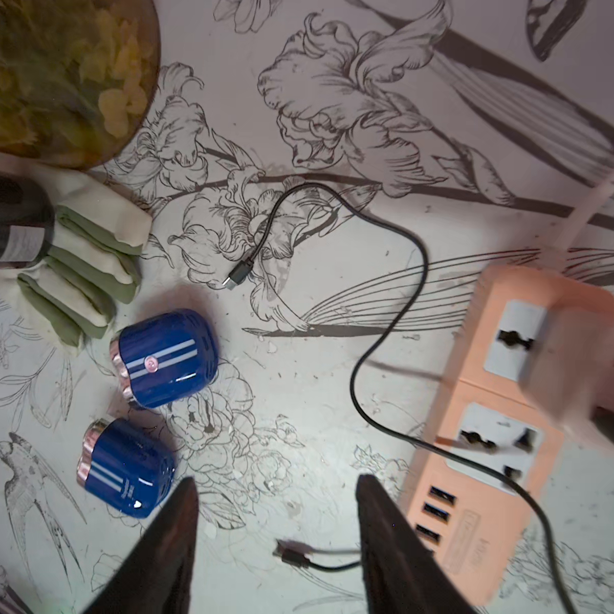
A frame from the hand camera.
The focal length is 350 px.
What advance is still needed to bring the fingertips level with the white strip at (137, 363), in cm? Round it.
12 cm
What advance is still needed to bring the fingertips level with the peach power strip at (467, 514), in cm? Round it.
5 cm
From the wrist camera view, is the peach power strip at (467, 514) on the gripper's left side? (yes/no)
no
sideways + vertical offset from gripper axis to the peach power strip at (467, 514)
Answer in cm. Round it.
right 9 cm; down 8 cm
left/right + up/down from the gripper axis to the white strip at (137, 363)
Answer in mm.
left 93 mm; down 48 mm
